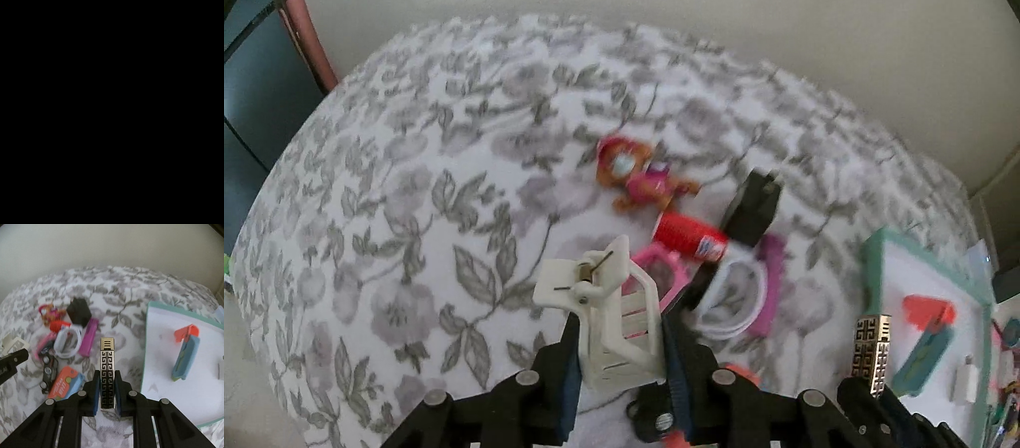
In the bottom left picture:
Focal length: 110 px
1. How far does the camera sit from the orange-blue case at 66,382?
approx. 5.6 in
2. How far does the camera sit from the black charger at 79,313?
approx. 7.4 in
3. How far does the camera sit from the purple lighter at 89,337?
approx. 7.6 in
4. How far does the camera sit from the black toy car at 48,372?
approx. 5.7 in
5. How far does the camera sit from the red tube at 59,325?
approx. 7.8 in
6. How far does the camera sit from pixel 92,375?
approx. 6.5 in
